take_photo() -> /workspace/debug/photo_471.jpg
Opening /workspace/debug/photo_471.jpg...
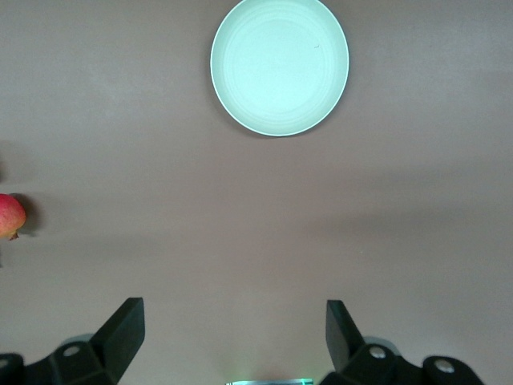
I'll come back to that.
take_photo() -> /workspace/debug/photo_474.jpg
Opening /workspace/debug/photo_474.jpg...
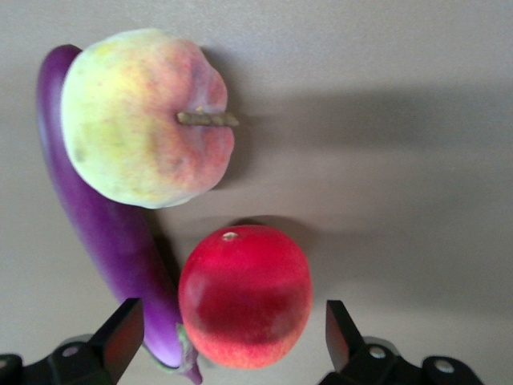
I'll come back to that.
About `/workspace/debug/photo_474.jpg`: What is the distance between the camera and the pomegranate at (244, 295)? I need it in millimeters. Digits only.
157
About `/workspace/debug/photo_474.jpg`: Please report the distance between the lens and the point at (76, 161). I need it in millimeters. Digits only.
127
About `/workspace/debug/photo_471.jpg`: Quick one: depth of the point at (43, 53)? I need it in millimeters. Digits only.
523
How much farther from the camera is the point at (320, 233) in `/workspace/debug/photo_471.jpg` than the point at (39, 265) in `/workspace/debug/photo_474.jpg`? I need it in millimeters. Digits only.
342
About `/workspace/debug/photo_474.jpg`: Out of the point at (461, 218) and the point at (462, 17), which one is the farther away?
point at (461, 218)
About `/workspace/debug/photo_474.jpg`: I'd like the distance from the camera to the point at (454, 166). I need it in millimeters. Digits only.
171
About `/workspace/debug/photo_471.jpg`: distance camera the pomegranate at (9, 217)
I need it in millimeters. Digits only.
540
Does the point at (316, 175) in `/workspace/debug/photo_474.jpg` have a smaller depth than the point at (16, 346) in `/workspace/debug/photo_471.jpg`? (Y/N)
Y
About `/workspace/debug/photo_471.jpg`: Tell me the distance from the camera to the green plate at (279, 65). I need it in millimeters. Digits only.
519
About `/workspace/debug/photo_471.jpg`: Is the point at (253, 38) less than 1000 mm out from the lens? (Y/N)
Y
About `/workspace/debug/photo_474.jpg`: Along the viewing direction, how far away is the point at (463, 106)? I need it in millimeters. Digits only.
159
